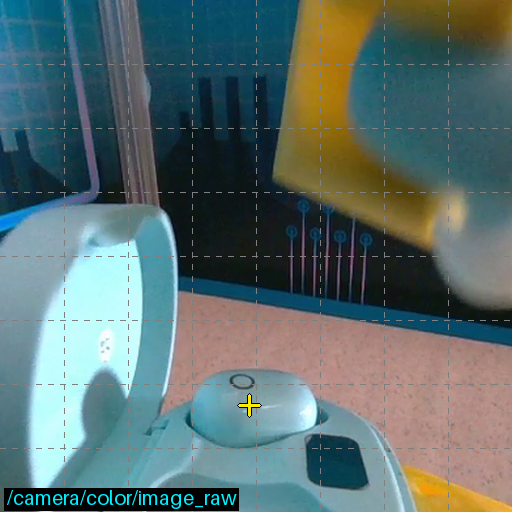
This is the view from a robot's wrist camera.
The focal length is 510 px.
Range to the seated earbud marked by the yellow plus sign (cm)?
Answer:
The image puts the seated earbud marked by the yellow plus sign at a depth of 7.9 centimeters.
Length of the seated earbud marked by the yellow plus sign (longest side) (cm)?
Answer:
The object referred to as the seated earbud marked by the yellow plus sign is roughly 2.1 centimeters long.
